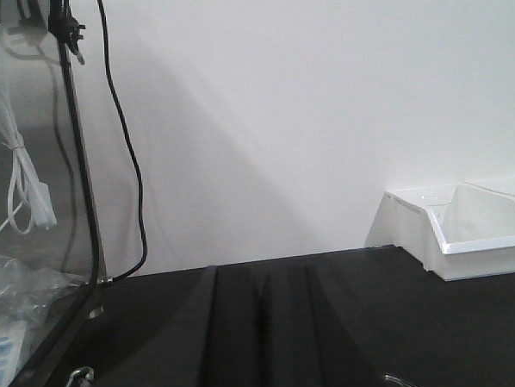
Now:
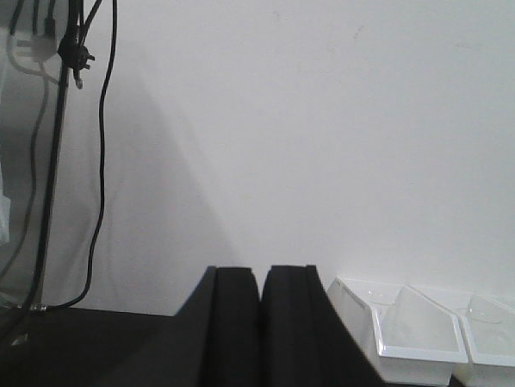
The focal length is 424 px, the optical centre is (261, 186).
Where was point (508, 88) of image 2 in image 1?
out of view
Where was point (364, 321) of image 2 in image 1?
[422, 225]
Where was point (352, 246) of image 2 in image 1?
[395, 155]
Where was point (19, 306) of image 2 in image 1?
[87, 282]
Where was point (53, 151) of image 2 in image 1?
[76, 131]
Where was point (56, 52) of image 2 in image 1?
[47, 30]
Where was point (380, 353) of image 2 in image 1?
[445, 252]
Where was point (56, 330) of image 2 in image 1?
[129, 297]
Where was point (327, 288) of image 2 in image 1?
[378, 204]
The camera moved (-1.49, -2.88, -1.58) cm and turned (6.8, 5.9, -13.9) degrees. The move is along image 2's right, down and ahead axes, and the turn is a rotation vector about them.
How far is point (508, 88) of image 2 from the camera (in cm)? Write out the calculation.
In image 1: out of view, so can't triangulate
Depth ~ 90.7 cm
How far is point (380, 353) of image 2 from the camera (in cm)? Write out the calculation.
In image 1: (445, 252)
Lens distortion: small
Corrected for the turn = (445, 252) rotated by (-6.8, -5.9, 13.9) degrees = (374, 338)
Shift in y = 338 - 353 = -15 px
Pixels from centre = 338 - 186 = 152 px
Depth = (focal length * move down - pixels from centre * move ahead) / shift = (424 * (-2.88) - 152 * (-1.58)) / (-15) = (-1221.12 - (-240.16)) / (-15) = -980.96 / (-15) = 65.4 cm
